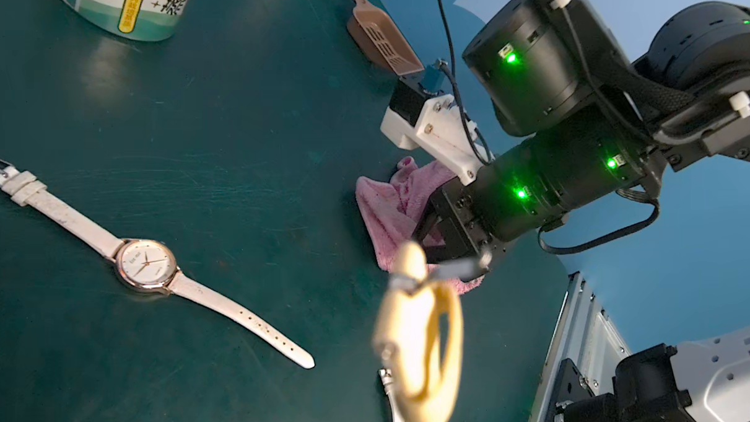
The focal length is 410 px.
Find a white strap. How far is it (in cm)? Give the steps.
Pixel: (183, 285)
Edges: (172, 279), (313, 360)
Size in the image = √((313 - 172)² + (360 - 279)²) = 163 px
True size ≈ 10.0 cm
Distance = focal length × true size / size in the image = 410 × 10.0 / 163 = 25.2 cm
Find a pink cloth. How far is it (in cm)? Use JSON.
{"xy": [393, 201], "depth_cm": 40.1}
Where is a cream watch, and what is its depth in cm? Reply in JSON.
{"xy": [141, 257], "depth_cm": 23.7}
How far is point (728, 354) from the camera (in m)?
0.361
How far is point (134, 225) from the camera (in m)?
0.246
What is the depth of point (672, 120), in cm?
21.4
